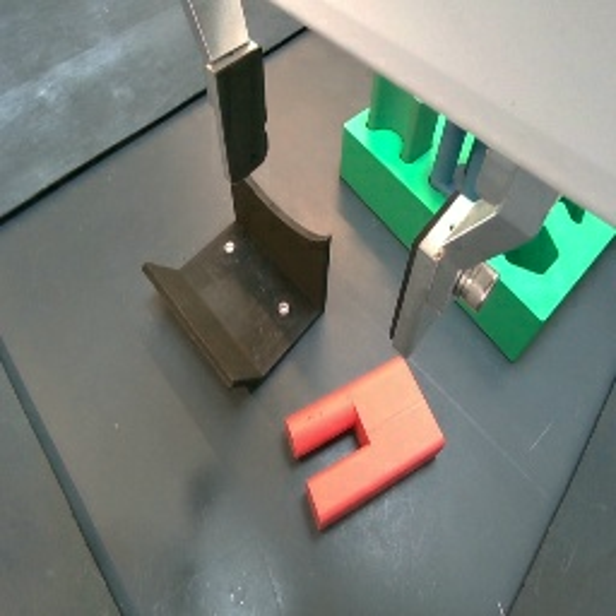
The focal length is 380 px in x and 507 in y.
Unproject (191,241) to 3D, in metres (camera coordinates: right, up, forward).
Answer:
(-0.111, 0.050, 0.378)

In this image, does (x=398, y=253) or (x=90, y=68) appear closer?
(x=398, y=253)

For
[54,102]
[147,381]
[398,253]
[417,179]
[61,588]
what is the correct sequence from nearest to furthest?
[61,588], [147,381], [417,179], [398,253], [54,102]

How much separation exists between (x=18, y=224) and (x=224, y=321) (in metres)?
0.25

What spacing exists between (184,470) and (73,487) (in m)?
0.08

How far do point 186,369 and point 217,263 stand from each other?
0.08 metres

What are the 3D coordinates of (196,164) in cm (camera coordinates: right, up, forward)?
(-12.0, 12.3, 43.0)

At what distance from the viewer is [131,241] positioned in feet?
1.24

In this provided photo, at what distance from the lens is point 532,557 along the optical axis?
0.842 ft

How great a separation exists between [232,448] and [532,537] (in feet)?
0.73

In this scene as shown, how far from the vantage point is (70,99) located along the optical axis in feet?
1.34

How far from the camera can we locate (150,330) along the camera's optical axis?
333 mm

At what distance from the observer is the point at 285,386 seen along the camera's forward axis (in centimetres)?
31.1

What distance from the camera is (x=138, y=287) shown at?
13.91 inches

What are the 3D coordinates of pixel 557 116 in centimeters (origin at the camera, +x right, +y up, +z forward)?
(3.8, 2.2, 5.6)

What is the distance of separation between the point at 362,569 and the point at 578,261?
25.4 centimetres

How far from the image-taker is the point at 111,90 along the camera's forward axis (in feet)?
1.41

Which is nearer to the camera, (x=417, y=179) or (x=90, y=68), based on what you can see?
(x=417, y=179)

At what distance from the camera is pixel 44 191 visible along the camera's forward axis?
0.40 m

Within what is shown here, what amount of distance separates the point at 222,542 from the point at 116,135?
359 millimetres

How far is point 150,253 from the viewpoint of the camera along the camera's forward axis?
1.217 ft

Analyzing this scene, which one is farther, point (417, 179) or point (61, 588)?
point (417, 179)

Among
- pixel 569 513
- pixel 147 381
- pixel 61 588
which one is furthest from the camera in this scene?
pixel 147 381
